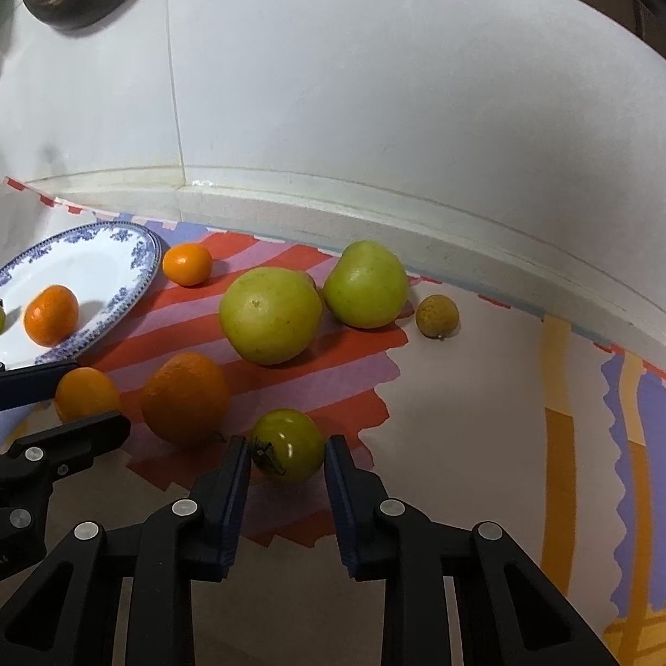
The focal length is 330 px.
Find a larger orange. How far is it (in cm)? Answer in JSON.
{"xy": [184, 399], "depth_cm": 12.9}
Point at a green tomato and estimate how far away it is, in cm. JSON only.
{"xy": [286, 445], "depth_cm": 11.1}
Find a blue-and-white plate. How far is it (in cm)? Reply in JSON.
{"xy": [106, 262], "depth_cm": 25.3}
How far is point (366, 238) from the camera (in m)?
0.22
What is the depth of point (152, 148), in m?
0.25
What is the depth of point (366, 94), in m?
0.16
